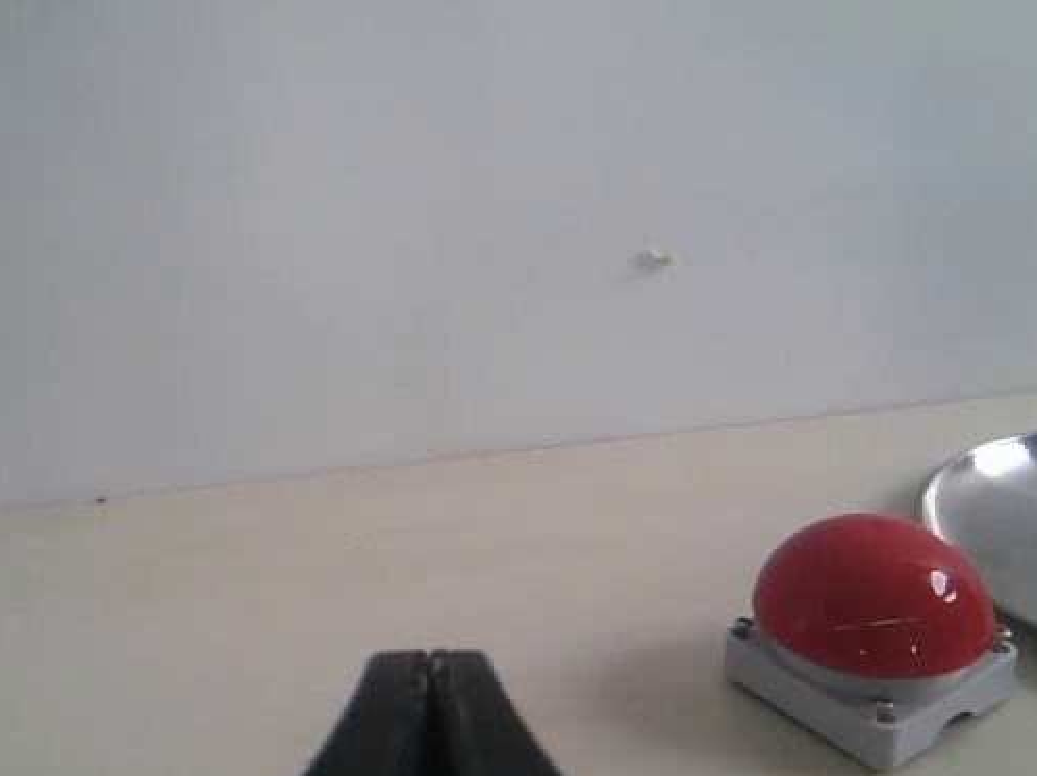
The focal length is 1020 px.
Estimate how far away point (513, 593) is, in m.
0.549
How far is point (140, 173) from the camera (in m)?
0.613
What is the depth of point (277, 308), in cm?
65.5
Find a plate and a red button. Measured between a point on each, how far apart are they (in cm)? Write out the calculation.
Plate: at (1013, 500), depth ≈ 57.5 cm
Red button: at (865, 593), depth ≈ 40.1 cm
Difference in the image plane ≈ 15.8 cm
Depth difference = 57.5 - 40.1 = 17.4 cm
Straight-line distance = sqrt(difference in the image plane^2 + depth difference^2) = sqrt(15.8^2 + 17.4^2) = 23.5 cm
